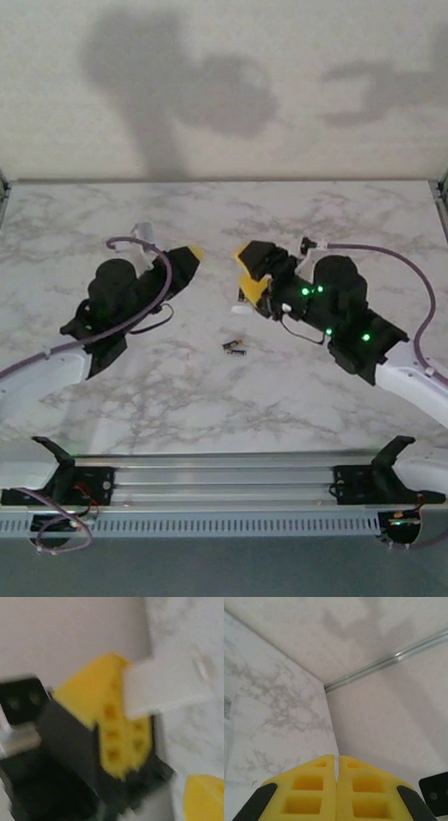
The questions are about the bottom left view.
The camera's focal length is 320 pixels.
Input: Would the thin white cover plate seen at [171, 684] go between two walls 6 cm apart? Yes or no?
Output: Yes
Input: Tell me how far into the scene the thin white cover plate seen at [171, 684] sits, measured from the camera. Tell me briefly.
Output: Close to 14.4 cm.
